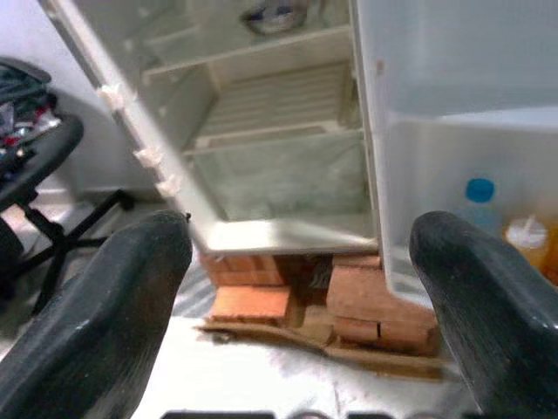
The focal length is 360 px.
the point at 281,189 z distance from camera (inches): 31.4
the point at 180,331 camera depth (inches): 39.2
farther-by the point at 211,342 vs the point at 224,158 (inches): 7.7
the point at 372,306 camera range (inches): 28.0
